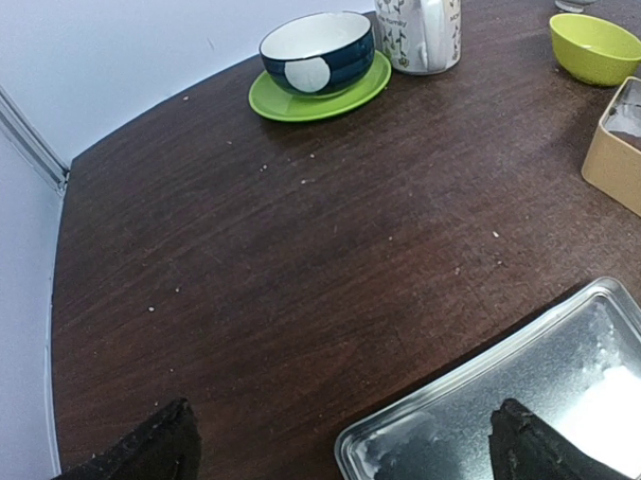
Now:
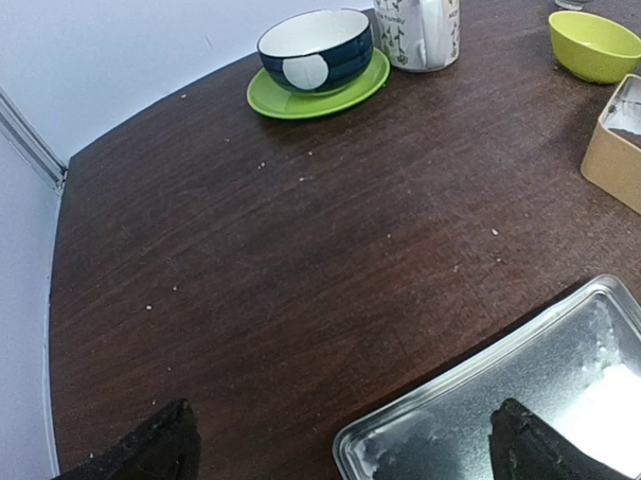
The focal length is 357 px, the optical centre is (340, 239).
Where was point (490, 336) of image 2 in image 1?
[490, 338]
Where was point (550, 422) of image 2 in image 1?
[551, 423]
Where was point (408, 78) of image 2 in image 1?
[409, 81]
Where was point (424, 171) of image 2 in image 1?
[425, 173]
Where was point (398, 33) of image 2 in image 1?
[400, 36]
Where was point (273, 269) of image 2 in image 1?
[275, 271]
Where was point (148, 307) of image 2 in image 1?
[151, 309]
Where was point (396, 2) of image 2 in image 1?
[398, 5]
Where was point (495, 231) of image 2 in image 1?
[496, 234]
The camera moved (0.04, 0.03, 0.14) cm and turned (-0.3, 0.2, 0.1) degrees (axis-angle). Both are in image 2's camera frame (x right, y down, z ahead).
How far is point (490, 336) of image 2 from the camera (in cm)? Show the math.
Same point in image 1: (490, 338)
Lens distortion: too large to triangulate
Depth ≈ 18.5 cm
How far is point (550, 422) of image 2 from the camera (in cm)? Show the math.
Same point in image 1: (551, 423)
Lens distortion: too large to triangulate
Depth ≈ 14.8 cm
